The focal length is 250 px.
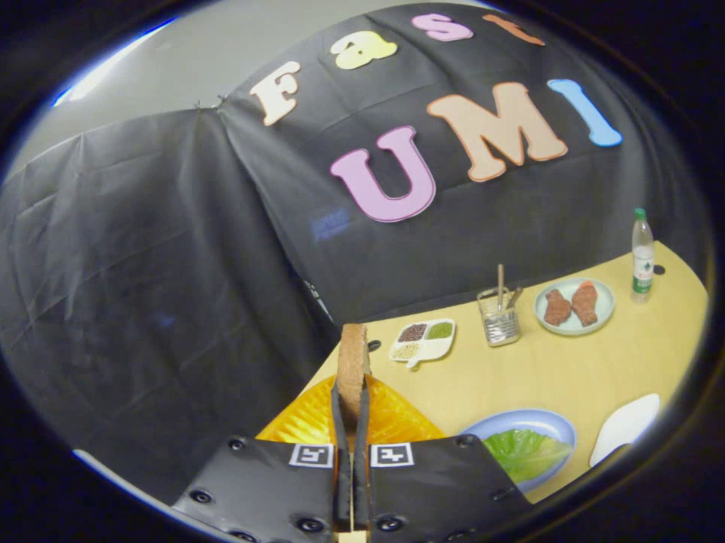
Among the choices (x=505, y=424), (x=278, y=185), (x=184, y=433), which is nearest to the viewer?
(x=505, y=424)

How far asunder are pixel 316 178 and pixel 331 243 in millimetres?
296

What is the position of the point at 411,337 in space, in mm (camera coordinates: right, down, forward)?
(137, 208, 652)

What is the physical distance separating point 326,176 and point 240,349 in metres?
0.746

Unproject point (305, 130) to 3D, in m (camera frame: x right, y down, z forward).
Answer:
(-0.213, -0.623, 0.788)

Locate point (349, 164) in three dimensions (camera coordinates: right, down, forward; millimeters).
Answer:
(-44, -435, 797)

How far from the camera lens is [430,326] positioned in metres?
0.670

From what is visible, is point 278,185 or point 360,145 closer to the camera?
point 360,145

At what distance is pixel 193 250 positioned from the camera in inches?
25.74

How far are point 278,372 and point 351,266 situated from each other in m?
0.522

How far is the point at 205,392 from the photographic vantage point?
0.526 m

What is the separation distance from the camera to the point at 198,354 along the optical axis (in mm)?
562

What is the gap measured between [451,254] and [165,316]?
3.022 feet

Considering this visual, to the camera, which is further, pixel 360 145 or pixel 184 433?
pixel 360 145

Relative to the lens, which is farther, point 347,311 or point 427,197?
point 347,311

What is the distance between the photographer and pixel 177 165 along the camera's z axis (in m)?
0.648

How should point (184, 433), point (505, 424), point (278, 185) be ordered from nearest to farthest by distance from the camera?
point (505, 424) → point (184, 433) → point (278, 185)

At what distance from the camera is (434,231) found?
2.592 ft

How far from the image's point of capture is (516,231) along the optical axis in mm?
681

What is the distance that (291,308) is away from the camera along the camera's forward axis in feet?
2.923

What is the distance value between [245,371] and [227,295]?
0.937 feet

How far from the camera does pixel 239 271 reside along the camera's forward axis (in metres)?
0.774

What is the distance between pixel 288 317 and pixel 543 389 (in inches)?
32.48
